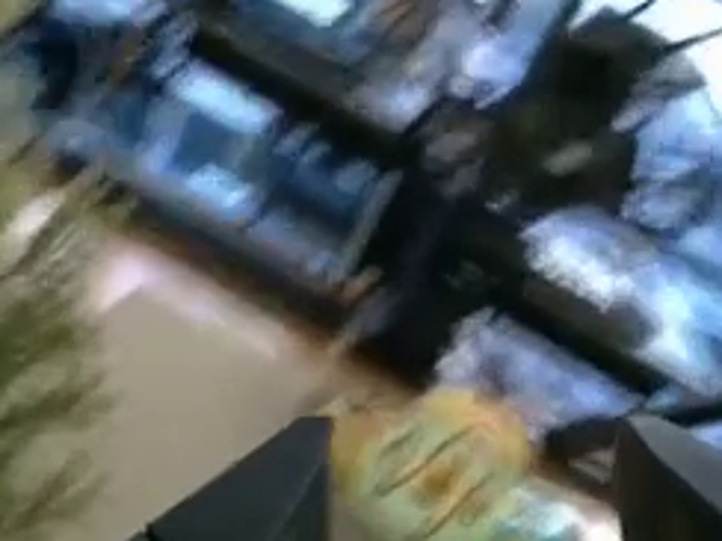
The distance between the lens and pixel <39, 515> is 20 cm.
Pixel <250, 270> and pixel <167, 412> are 30 cm apart.
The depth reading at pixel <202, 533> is 7 cm.
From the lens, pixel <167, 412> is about 54 cm away.
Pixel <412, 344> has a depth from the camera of 79 cm.
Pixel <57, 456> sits 21 cm from the camera.
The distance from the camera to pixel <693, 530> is 8 cm.
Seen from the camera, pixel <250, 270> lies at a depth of 84 cm.
